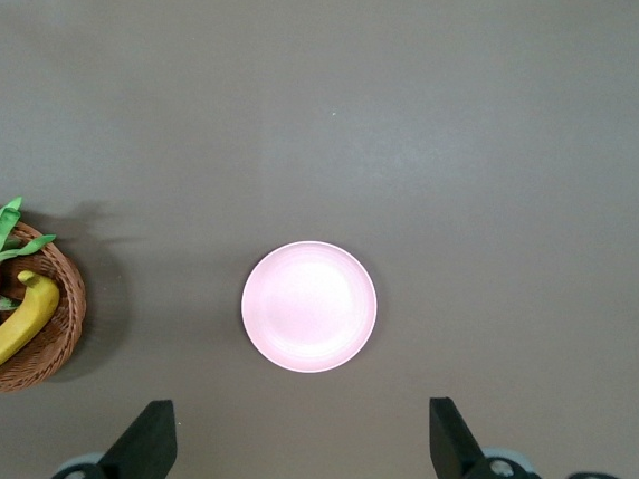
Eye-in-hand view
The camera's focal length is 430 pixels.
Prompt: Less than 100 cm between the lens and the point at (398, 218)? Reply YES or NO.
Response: YES

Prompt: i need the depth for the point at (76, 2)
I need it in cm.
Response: 60.9 cm

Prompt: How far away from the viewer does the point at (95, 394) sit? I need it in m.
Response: 0.665 m

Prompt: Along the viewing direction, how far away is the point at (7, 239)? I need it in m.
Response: 0.568 m

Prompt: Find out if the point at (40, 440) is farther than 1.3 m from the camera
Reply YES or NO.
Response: NO

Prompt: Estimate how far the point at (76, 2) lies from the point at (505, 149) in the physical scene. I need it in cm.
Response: 64.0 cm

